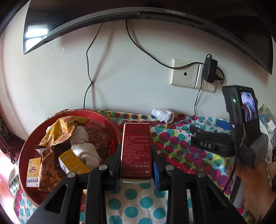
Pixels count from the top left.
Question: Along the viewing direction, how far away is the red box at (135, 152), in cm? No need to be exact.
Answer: 9

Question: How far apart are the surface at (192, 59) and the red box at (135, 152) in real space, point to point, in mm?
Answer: 313

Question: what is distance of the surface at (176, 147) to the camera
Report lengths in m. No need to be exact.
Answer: 0.26

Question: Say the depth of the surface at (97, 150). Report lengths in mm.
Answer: 251

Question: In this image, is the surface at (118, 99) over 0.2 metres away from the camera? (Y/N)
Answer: Y

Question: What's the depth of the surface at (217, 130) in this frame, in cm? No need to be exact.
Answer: 30

